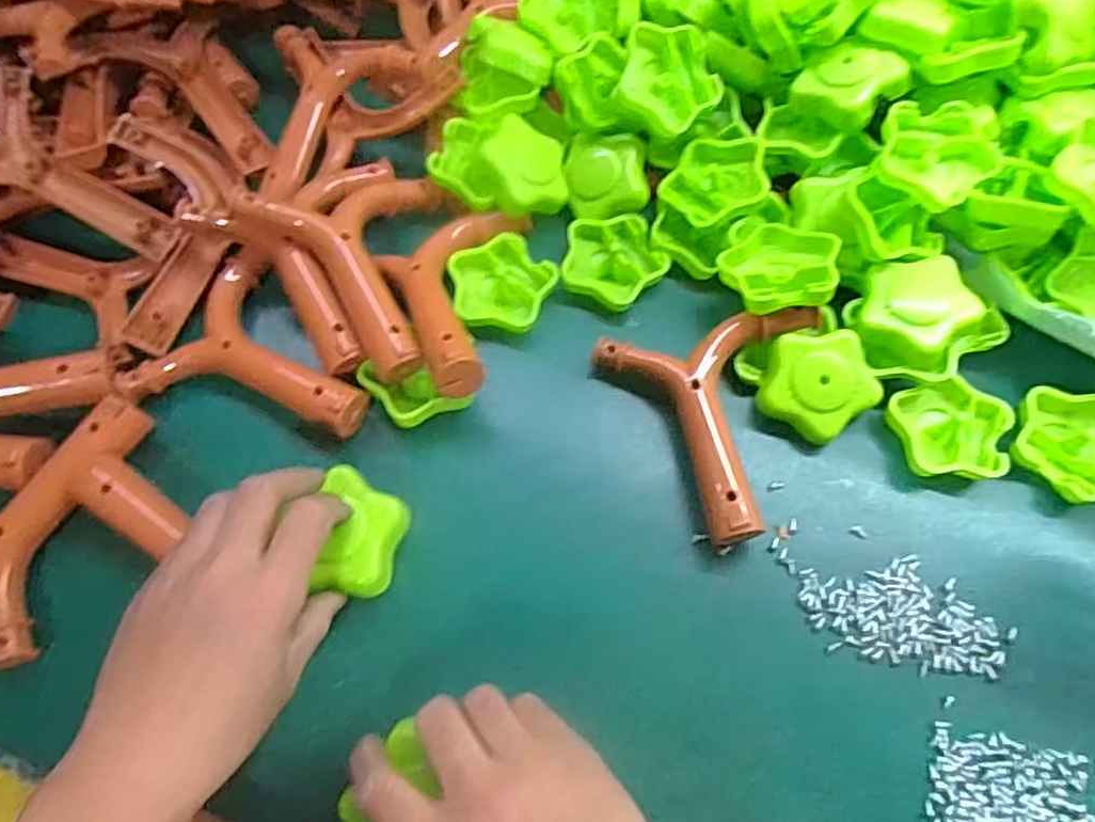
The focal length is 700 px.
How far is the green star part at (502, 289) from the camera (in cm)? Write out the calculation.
Opposite edges: (448, 277), (560, 277)
Physical span ≈ 7.5 cm
Span in pixels = 560 - 448 = 112 px
Distance = focal length * physical span / span in pixels = 700 * 7.5 / 112 = 46.9 cm
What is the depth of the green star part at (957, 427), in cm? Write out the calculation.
Opposite edges: (884, 417), (1015, 417)
Physical span ≈ 8.0 cm
Span in pixels = 1015 - 884 = 131 px
Distance = focal length * physical span / span in pixels = 700 * 8.0 / 131 = 42.7 cm
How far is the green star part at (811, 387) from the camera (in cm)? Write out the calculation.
Opposite edges: (756, 391), (884, 390)
Physical span ≈ 7.7 cm
Span in pixels = sqrt((884 - 756)^2 + (391 - 390)^2) = 128 px
Distance = focal length * physical span / span in pixels = 700 * 7.7 / 128 = 42.1 cm
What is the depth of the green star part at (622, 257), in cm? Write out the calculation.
Opposite edges: (560, 264), (671, 264)
Physical span ≈ 7.4 cm
Span in pixels = 671 - 560 = 111 px
Distance = focal length * physical span / span in pixels = 700 * 7.4 / 111 = 46.7 cm
